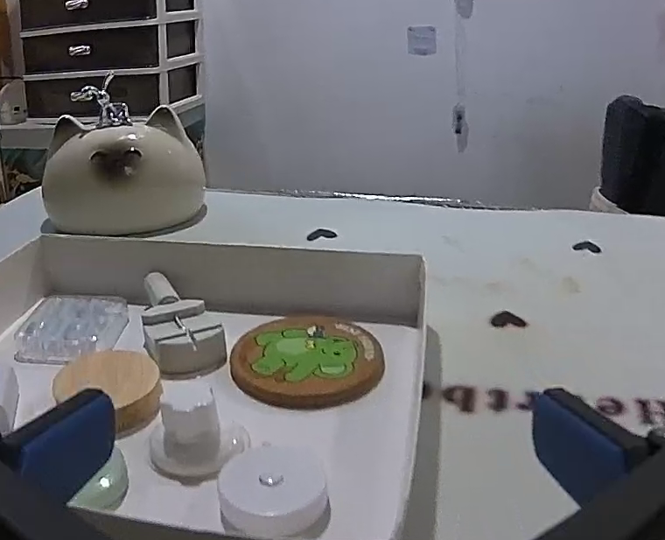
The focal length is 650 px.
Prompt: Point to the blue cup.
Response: Not in view

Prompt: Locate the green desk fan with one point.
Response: Not in view

Prompt: Distance of pixel (x=193, y=263) relative to the cat-shaped ceramic pot at (x=121, y=178)? Roughly is fine.
Response: 18cm

Prompt: How far is the white round puck from where the picture was taken? Roughly is fine.
Response: 30cm

